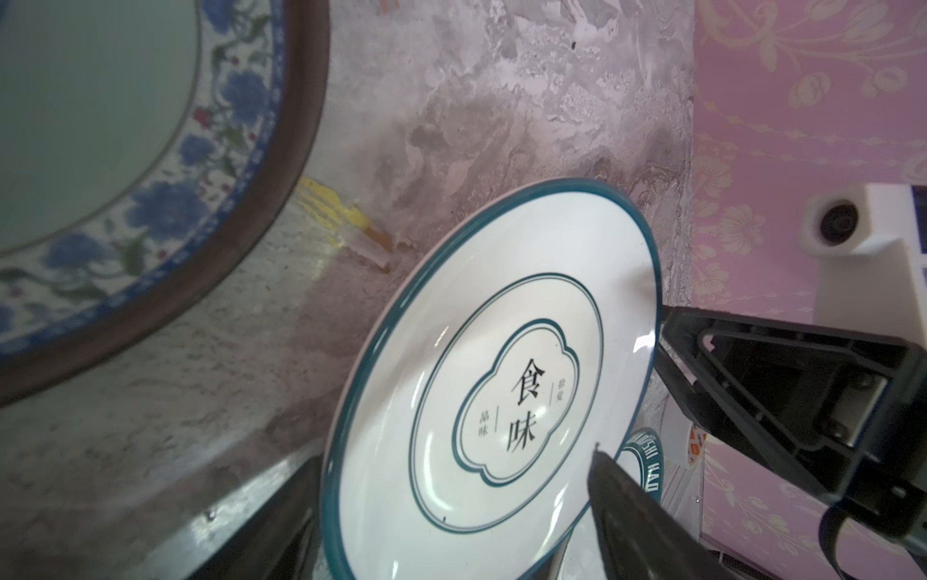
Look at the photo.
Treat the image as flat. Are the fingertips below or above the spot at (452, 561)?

above

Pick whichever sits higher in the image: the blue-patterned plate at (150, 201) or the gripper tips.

the blue-patterned plate at (150, 201)

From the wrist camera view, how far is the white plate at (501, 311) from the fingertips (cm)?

roughly 5.6 centimeters

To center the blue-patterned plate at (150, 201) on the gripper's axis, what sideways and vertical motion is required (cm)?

left 6.6 centimeters, then up 7.1 centimeters

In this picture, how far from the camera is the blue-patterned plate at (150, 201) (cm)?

roughly 7.0 centimeters

